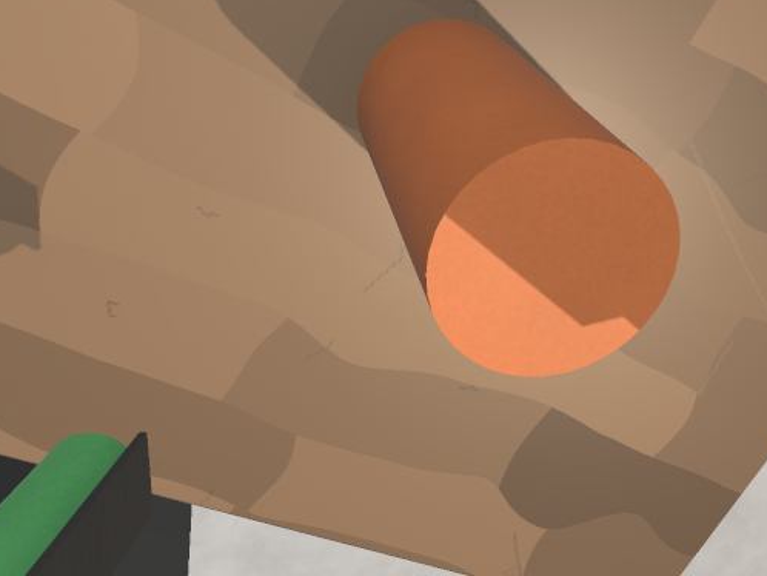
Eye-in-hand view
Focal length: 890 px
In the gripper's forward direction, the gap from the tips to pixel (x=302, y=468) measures 6.0 centimetres.
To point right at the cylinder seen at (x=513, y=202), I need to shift 0.4 centimetres right and 4.2 centimetres up.
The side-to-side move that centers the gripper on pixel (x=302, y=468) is 3.9 centimetres left.
